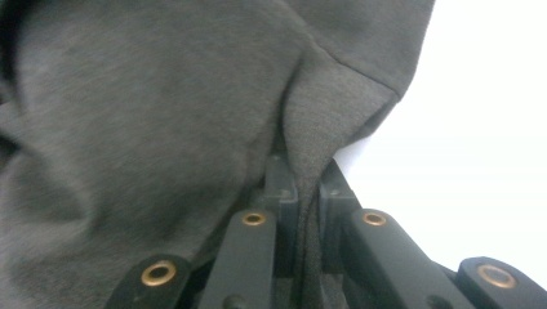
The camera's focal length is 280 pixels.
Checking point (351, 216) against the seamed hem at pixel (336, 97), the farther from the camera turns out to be the seamed hem at pixel (336, 97).
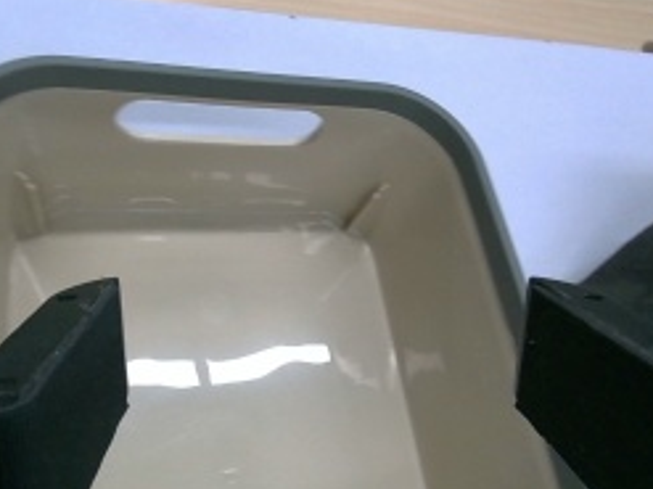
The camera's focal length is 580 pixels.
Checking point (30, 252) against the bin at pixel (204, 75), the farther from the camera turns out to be point (30, 252).
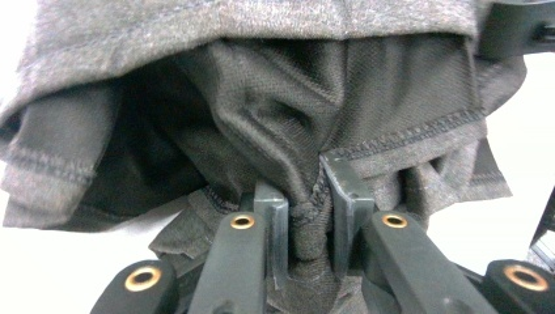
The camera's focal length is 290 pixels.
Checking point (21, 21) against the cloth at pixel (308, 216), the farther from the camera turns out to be point (21, 21).
